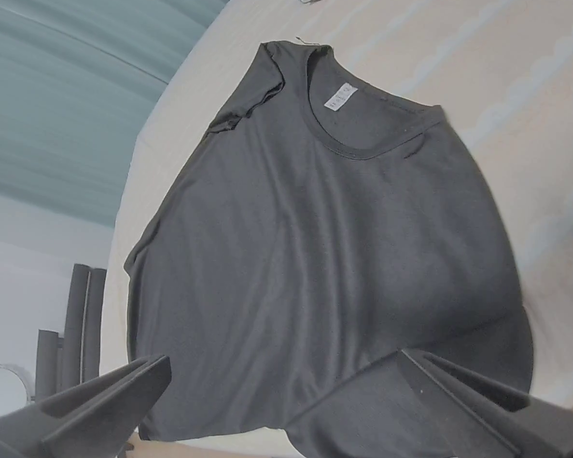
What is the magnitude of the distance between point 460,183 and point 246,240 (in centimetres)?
19.9

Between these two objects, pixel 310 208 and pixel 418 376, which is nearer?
pixel 418 376

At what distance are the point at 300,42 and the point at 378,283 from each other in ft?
1.110

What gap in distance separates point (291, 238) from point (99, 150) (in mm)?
2040

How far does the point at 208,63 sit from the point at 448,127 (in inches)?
28.44

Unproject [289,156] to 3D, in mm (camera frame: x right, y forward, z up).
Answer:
(4, 248, 73)

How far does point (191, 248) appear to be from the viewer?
34.9 centimetres

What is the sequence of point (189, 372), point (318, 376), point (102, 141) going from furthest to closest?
1. point (102, 141)
2. point (189, 372)
3. point (318, 376)

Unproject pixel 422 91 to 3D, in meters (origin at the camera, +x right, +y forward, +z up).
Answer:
(0.106, 0.165, 0.106)

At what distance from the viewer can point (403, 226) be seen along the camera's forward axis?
15.4 centimetres

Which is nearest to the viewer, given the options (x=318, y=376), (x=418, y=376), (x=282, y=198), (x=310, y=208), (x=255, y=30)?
(x=418, y=376)

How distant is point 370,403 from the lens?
137mm

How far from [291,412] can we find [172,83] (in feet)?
4.326

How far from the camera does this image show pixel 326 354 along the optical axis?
0.163 meters

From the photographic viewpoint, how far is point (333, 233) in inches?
7.33

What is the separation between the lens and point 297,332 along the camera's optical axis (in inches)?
7.18

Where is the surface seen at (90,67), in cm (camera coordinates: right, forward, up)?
(-116.8, 108.0, 97.8)

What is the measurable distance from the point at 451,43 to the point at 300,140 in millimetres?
165

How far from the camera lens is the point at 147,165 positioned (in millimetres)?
779

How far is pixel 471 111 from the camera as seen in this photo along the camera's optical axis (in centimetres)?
13.6

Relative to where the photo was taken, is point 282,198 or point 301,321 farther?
point 282,198

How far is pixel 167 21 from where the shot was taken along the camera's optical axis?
105.1 centimetres
